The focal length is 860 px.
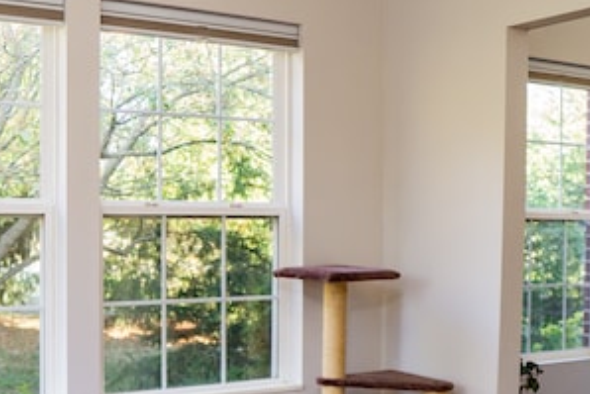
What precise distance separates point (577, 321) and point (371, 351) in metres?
1.51

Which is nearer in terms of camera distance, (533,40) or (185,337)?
(185,337)

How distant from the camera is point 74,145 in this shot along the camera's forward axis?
10.3ft

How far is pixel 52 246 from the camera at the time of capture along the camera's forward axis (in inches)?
123

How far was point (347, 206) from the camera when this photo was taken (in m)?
3.84

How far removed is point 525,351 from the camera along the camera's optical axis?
4.57 m

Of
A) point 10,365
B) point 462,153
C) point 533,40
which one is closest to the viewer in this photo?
point 10,365

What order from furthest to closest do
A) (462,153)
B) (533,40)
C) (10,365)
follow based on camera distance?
(533,40) → (462,153) → (10,365)

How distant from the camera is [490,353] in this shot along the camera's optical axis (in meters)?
3.46

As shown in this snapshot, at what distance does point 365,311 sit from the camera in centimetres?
387

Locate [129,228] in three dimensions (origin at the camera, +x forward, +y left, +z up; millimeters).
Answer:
(3350, 654, -125)

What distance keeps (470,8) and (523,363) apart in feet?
5.62

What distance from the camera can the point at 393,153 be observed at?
3.92 m

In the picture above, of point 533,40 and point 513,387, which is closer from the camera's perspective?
point 513,387

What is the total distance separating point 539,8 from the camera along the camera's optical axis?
11.0ft

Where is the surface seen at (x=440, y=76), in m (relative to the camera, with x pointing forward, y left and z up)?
(3.73, -0.60, 0.50)

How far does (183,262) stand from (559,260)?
7.37 feet

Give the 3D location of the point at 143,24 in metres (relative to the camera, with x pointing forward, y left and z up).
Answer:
(3.35, 0.59, 0.67)

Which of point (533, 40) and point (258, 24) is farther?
point (533, 40)

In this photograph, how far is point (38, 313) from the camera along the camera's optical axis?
10.2ft

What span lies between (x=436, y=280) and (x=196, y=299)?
40.2 inches

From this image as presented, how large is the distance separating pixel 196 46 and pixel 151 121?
0.38 metres

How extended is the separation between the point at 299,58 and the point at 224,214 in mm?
751
